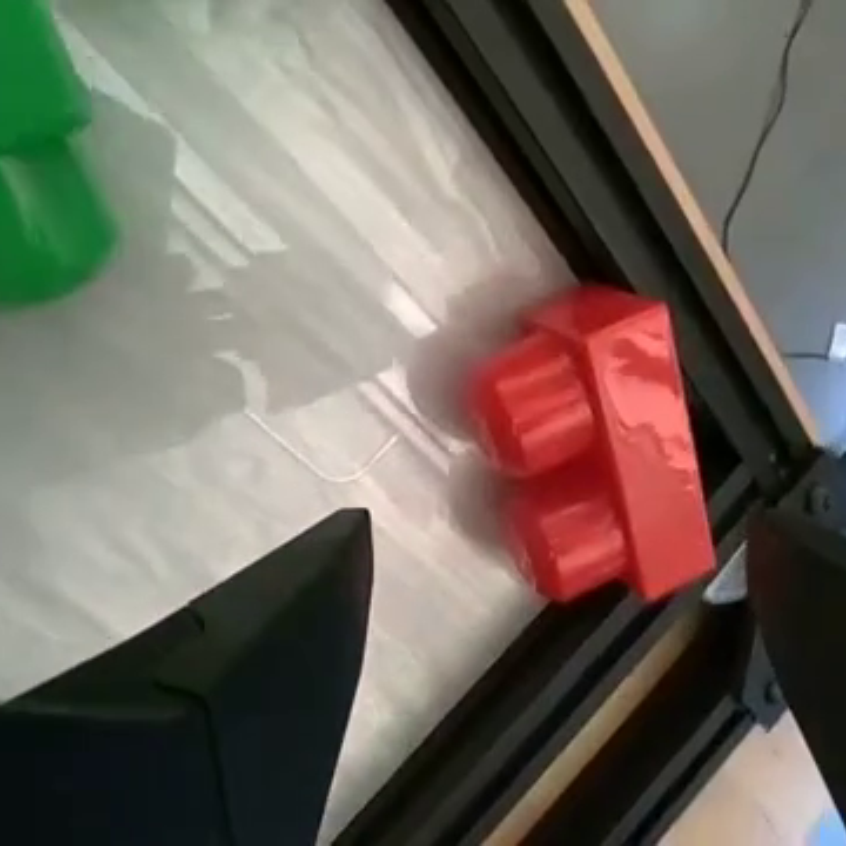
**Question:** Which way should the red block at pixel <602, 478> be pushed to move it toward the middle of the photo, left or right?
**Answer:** left

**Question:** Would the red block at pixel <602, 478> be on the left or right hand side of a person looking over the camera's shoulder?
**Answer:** right

